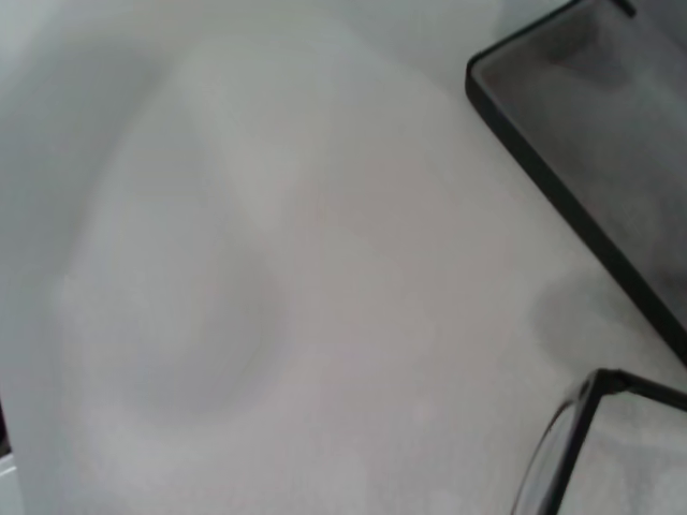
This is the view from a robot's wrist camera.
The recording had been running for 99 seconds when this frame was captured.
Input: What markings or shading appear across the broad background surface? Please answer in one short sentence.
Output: The surface shows soft, blurry patches of light and shadow.
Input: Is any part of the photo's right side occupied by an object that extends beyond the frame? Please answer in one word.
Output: Yes
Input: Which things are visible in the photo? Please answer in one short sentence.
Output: A pale surface, a grey object with a black rim, and a second black-edged object are visible.
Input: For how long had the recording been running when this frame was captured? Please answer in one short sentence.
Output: The recording had been running for 99 seconds.
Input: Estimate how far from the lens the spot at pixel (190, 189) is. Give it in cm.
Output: 26.4
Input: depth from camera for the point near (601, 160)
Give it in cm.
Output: 23.8
